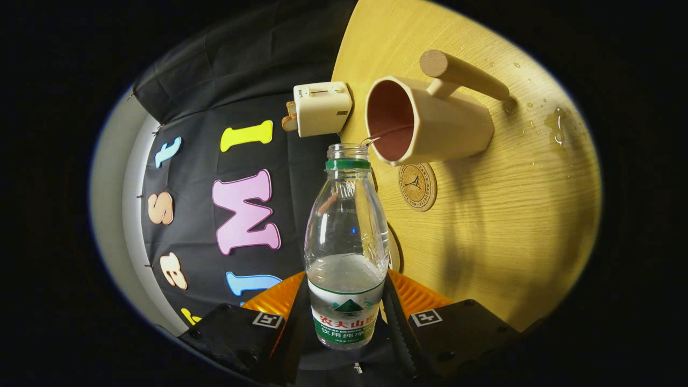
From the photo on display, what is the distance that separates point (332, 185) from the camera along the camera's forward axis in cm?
10.9

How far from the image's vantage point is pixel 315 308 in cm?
10.8

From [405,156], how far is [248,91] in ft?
3.78

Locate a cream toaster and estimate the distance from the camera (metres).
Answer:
(321,108), 0.408 metres

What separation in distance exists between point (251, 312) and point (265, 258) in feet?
2.04

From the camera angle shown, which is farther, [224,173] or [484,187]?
[224,173]

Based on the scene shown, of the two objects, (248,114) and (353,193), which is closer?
(353,193)

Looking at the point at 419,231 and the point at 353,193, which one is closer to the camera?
the point at 353,193

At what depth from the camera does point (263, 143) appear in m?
0.72

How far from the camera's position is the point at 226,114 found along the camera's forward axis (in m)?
0.74

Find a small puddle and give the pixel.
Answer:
[557,126]

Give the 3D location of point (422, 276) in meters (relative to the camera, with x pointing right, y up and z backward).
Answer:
(0.150, -0.179, -0.310)

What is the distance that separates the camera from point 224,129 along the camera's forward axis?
0.72 meters

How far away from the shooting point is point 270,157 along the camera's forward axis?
70.3 centimetres

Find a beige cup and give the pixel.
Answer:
[430, 121]

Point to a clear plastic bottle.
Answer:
(346,236)

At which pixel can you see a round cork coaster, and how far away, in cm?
[417, 186], 27.9 cm

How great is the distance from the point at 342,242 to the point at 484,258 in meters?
0.20

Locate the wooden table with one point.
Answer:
[510,214]

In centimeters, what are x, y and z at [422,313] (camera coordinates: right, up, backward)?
(3.8, -6.7, -6.8)

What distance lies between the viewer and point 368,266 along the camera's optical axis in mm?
103

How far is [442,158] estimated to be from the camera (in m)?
0.13

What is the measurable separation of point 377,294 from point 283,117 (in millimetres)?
948
